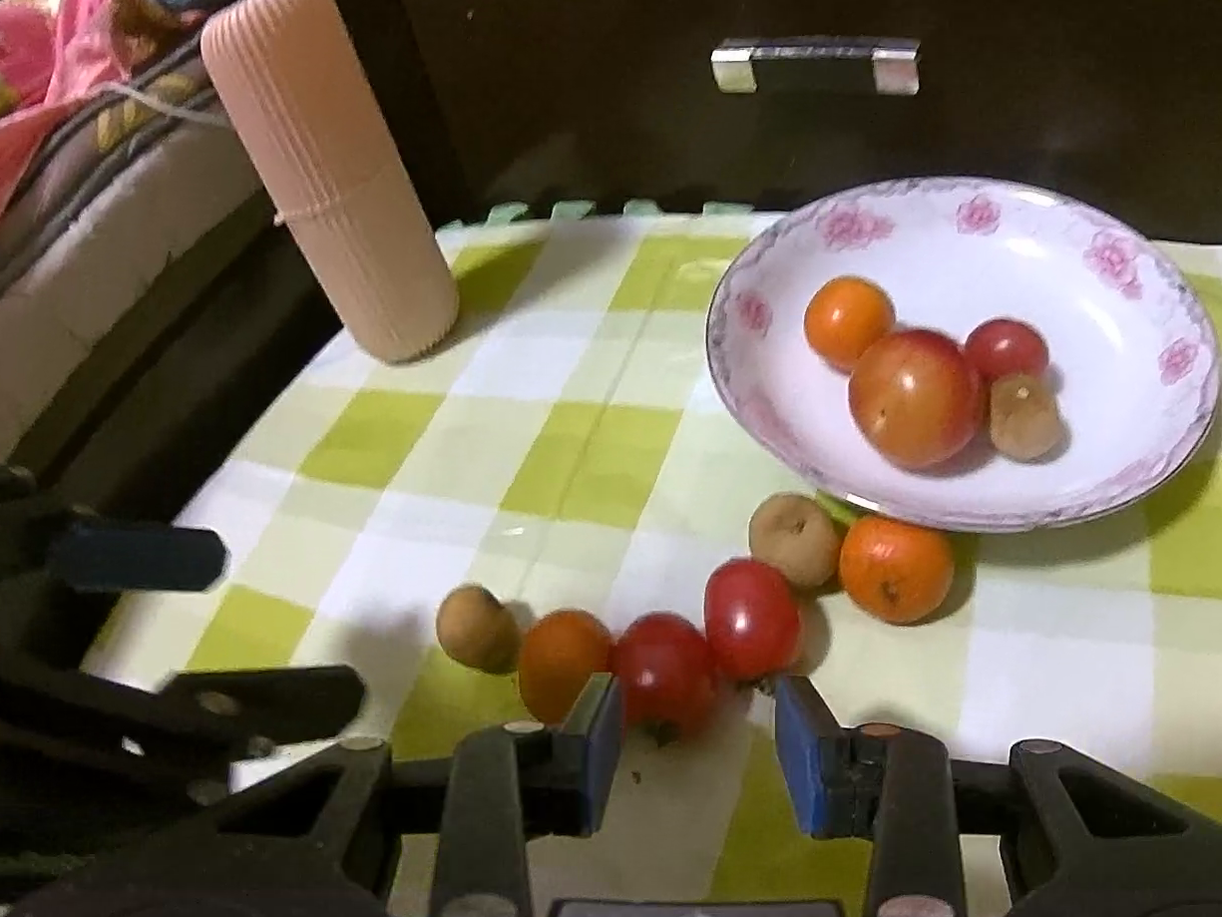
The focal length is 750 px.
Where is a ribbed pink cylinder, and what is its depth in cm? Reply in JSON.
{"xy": [281, 60], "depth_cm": 21.0}
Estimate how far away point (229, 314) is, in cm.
34.9
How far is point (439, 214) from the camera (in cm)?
43.7
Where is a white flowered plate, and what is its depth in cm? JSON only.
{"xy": [964, 253], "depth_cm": 29.1}
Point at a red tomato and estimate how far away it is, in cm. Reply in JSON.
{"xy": [752, 619], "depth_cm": 20.0}
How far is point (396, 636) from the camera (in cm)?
24.6
